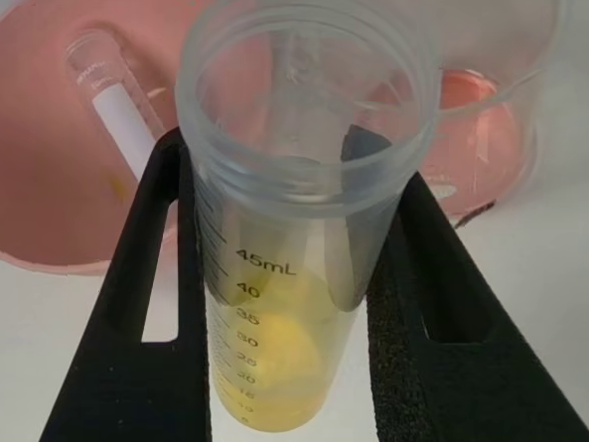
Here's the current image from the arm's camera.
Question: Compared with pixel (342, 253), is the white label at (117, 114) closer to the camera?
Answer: Nope.

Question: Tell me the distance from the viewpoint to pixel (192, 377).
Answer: 7.6 cm.

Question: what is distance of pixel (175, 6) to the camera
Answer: 29.2 cm.

